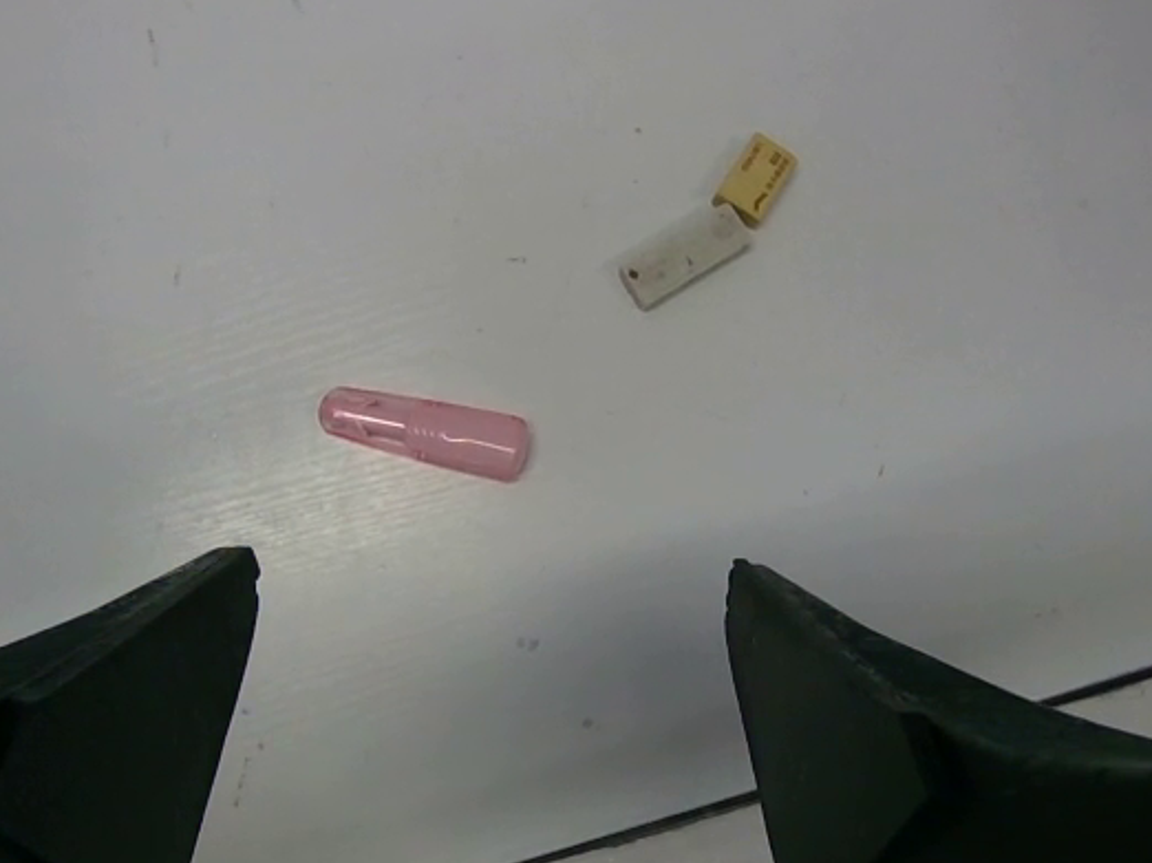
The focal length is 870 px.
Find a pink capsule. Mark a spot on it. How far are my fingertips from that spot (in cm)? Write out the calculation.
Where the fingertips would meet: at (485, 575), depth ≈ 14.9 cm
Pink capsule: at (480, 442), depth ≈ 35.0 cm
Ahead = object depth - fingertip depth = 35.0 - 14.9 = 20.1 cm
Right of the fingertips ≈ -1.0 cm
Down from the fingertips ≈ -3.1 cm
Straight-line distance = sqrt(ahead^2 + right^2 + down^2) = sqrt(20.1^2 + (-1.0)^2 + (-3.1)^2) = 20.4 cm
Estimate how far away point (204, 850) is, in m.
0.34
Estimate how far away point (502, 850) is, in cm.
34.8
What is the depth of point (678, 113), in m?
0.37
